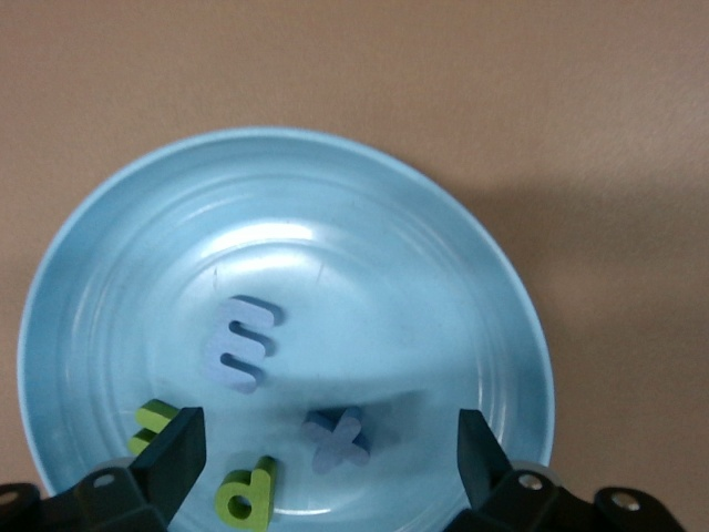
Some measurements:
Of the spot at pixel (149,469) and the blue plate located at (366,256), nearest the camera position is the spot at pixel (149,469).
Of the two, the spot at pixel (61,183) and the spot at pixel (522,21), the one nearest the camera is the spot at pixel (522,21).
By my estimate, the spot at pixel (583,340) is 16.5 centimetres from the camera.
A straight line from the spot at pixel (658,384) to the blue plate located at (366,256) would be 12.3 centimetres long.
The estimated depth of the spot at pixel (249,126) from the camera is 16.8 centimetres.
